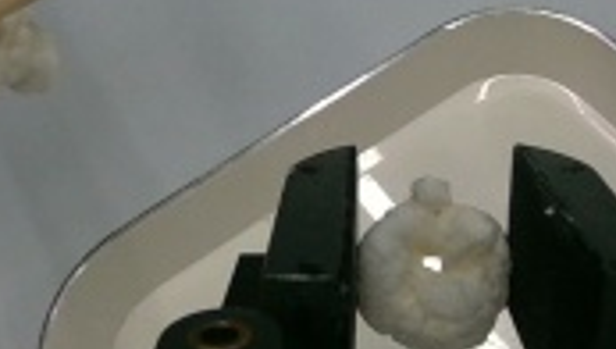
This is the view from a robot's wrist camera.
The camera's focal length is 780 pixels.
Query: how far pixel [560, 343] from pixel [16, 215]
(in cm) No need to be exact.
Result: Roughly 17 centimetres.
Query: Distance of pixel [16, 215] from the lens? (in cm) No need to be exact.
Result: Roughly 22 centimetres.
Query: Which is farther away in this picture, pixel [560, 343] or pixel [19, 318]?
Result: Pixel [19, 318].
Query: Tell me: pixel [318, 347] or pixel [151, 322], which is nearer the camera?
Result: Pixel [318, 347].
